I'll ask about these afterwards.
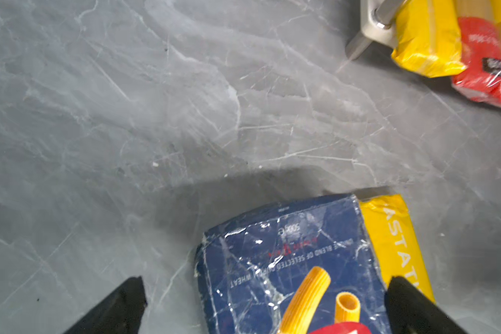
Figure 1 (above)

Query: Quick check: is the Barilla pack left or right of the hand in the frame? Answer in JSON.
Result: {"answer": "right"}
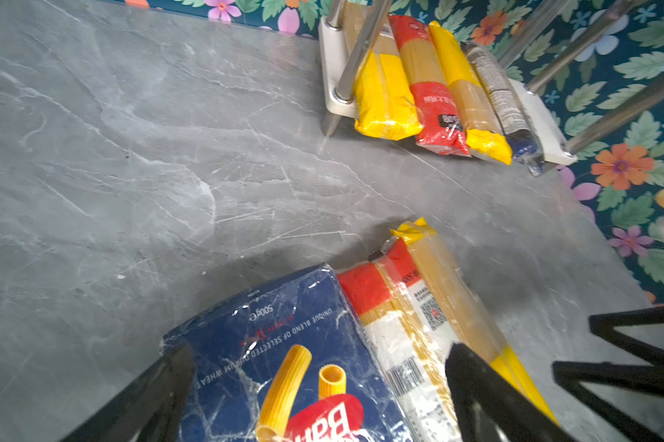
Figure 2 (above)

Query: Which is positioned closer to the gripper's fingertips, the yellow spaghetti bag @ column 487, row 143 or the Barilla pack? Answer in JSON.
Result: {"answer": "Barilla pack"}
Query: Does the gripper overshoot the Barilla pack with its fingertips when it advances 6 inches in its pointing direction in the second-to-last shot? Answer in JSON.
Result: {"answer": true}
